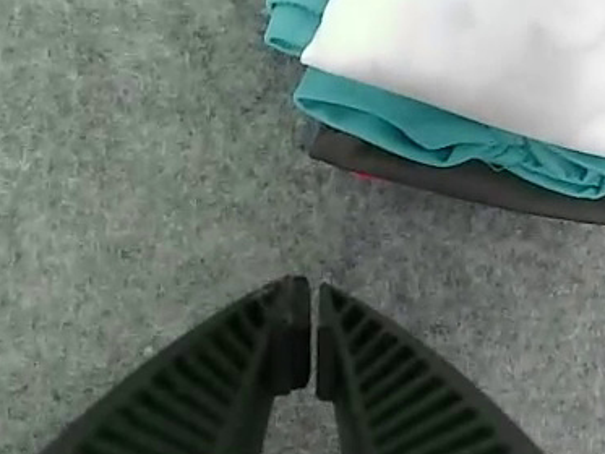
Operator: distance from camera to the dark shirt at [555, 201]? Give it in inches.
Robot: ~9.1 inches
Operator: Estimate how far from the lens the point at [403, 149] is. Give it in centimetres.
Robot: ~22.1 centimetres
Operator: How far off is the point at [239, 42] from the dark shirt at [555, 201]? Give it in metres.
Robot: ~0.120 metres
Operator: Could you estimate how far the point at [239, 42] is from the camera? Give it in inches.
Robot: ~10.0 inches
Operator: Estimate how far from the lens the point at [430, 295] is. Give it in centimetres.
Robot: ~26.4 centimetres
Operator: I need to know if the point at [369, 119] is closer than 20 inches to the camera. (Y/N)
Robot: Y
